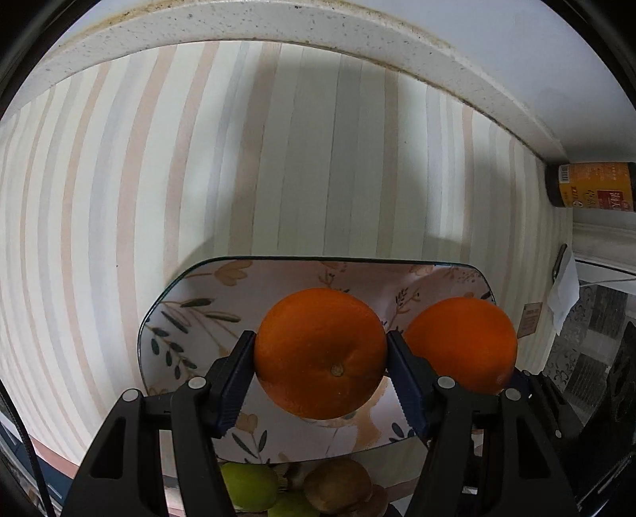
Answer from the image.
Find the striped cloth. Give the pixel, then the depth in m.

(119, 199), 0.110 meters

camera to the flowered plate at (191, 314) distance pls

0.117 meters

